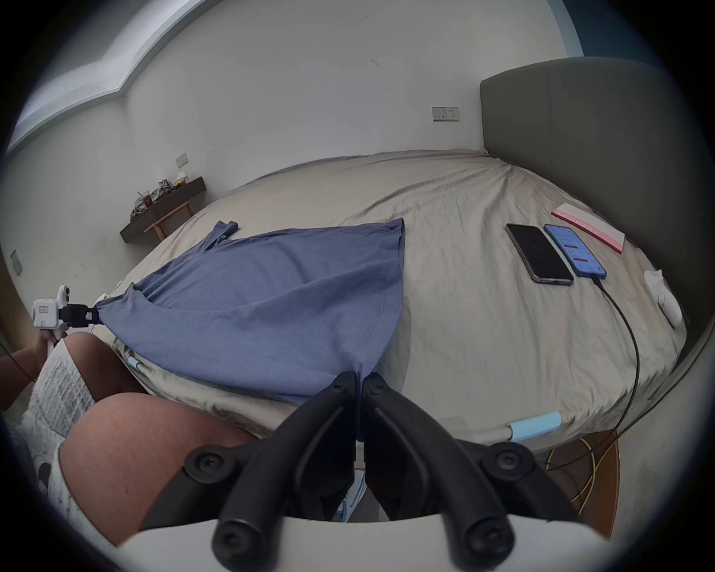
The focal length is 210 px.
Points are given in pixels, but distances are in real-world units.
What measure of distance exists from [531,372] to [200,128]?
2217 mm

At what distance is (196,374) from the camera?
7.00 inches

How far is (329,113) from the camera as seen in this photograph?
1069 millimetres

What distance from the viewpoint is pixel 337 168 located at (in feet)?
3.19

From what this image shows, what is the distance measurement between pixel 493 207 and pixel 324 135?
1.26 m

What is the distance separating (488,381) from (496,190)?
0.54 meters

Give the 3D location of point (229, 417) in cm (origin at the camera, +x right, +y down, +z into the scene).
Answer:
(-12.1, 12.5, 15.3)

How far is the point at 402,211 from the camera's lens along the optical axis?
42.6cm

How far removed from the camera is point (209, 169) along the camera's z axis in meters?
1.36

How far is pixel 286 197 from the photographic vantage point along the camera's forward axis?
0.71 metres

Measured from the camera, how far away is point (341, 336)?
0.19 metres

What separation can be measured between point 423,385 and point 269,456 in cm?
14.8

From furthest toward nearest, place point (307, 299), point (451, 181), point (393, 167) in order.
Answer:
point (393, 167) > point (451, 181) > point (307, 299)

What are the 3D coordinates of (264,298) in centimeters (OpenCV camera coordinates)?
(-12.1, 1.6, 26.1)

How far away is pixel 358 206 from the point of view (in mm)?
485

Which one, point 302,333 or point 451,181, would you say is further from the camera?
point 451,181

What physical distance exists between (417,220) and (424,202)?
9.7 centimetres

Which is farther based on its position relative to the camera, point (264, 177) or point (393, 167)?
point (264, 177)

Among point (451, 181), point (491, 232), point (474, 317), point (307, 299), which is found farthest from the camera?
point (451, 181)

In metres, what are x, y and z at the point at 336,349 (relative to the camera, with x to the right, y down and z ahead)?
(-0.018, 0.056, 0.179)

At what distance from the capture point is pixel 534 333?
6.56 inches

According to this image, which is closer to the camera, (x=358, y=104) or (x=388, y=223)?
(x=388, y=223)

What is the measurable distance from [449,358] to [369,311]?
0.09m
